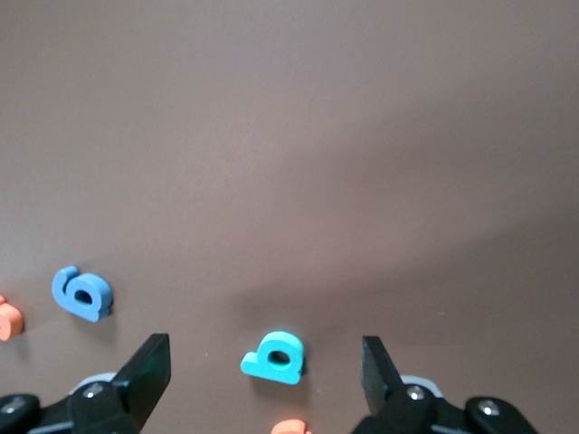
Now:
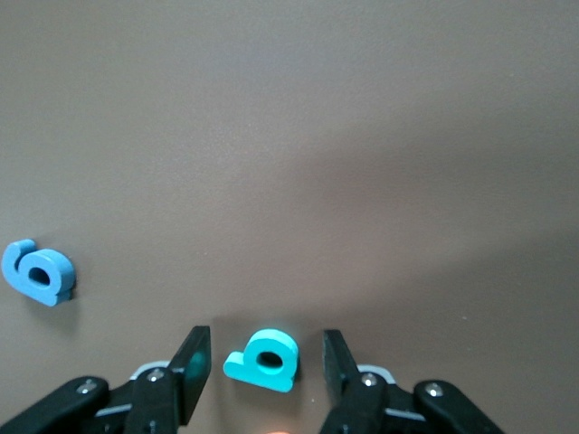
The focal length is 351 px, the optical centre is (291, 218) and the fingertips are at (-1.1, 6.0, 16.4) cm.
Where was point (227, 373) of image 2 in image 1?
[244, 371]
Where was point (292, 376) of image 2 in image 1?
[299, 370]
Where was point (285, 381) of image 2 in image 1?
[293, 374]
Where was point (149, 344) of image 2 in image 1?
[177, 349]
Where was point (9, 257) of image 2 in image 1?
[58, 282]
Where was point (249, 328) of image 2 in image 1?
[261, 331]
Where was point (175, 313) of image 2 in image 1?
[197, 321]
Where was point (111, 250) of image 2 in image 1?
[141, 271]
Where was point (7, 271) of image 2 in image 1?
[57, 294]
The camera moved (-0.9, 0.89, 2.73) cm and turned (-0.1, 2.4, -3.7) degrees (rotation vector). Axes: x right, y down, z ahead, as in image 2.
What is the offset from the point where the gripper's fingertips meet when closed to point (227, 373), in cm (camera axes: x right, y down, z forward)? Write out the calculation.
Match in image 1: (244, 371)
Lens distortion: small
Without the rotation = (244, 371) rotated by (0.1, -2.4, 3.7) degrees = (219, 368)
Disparity in x = 219 - 227 = -8 px, too small to triangulate
Estimated depth ≈ 15.6 cm
Right of the camera = (x - centre x) × depth / focal length = (227 - 291) × 15.6 / 351 = -2.8 cm
Down from the camera = (y - centre y) × depth / focal length = (373 - 218) × 15.6 / 351 = 6.9 cm
Offset = (right, down, depth) - fingertips = (-2.8, 6.9, 15.6) - (-1.1, 6.0, 16.4) = (-1.7, 0.9, -0.8) cm
Between the fingers? yes
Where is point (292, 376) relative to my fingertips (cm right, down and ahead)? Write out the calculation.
Match in image 1: (299, 370)
Lens distortion: small
Without the rotation = (299, 370) rotated by (0.1, -2.4, 3.7) degrees = (275, 369)
Disparity in x = 275 - 292 = -17 px
Pixels from centre = 275 - 291 = -16 px
Depth = (focal length × move right - pixels from centre × move ahead) / disparity = (351 × (-0.9) - (-16) × 2.73) / (-17) = (-315.9 - (-43.68)) / (-17) = -272.22 / (-17) = 16.0 cm
Right of the camera = (x - centre x) × depth / focal length = (292 - 291) × 16.0 / 351 = 0.0 cm
Down from the camera = (y - centre y) × depth / focal length = (376 - 218) × 16.0 / 351 = 7.2 cm
Offset = (right, down, depth) - fingertips = (0.0, 7.2, 16.0) - (-1.1, 6.0, 16.4) = (1.1, 1.2, -0.4) cm
Between the fingers? maybe
